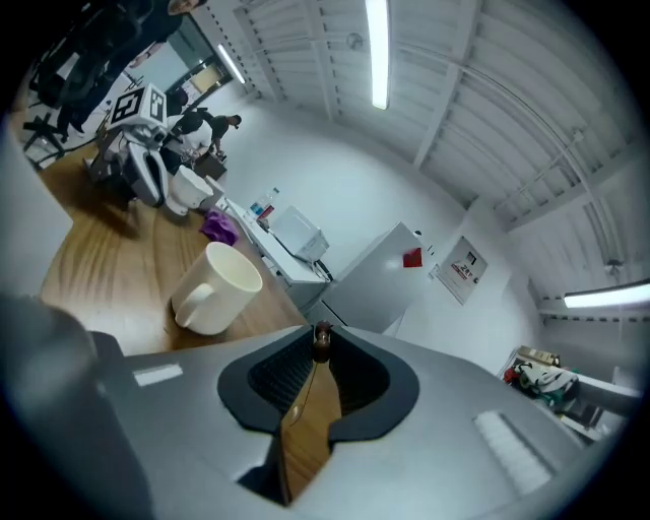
Tell me the distance from the viewpoint to the point at (428, 210). Roughly is fine. Reply in plain English.
=> It's roughly 1.6 m from the lens.
How far does the point at (289, 120) lie from the point of view of this shot? Roughly is fine. Reply in plain English.
=> That's 2.3 m.
How much distance separates the camera from the point at (260, 119)? Roughly is fine. Reply in plain English.
=> The depth is 2.5 m.
